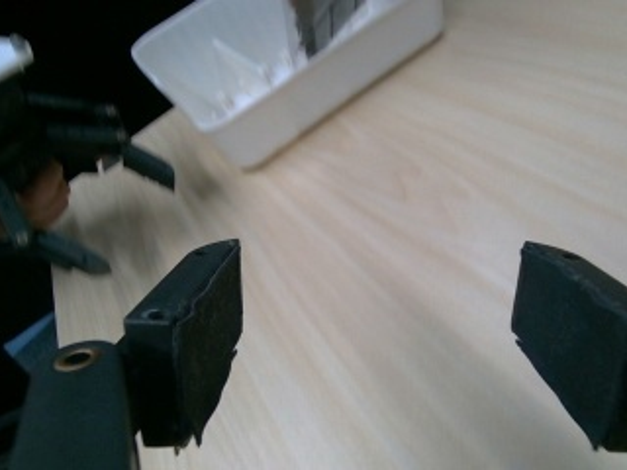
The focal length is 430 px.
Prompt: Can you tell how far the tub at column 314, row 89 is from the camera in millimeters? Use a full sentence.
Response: The estimated depth of the tub at column 314, row 89 from the camera is 320 mm.

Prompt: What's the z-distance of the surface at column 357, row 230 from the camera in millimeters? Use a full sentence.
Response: The camera depth at the surface at column 357, row 230 is 242 mm.

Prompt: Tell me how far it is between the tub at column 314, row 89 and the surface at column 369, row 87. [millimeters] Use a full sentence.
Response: The distance of the tub at column 314, row 89 from the surface at column 369, row 87 is about 48 mm.

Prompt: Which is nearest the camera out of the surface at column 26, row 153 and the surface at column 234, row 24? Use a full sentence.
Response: Of the surface at column 26, row 153 and the surface at column 234, row 24, the camera is closer to the surface at column 26, row 153.

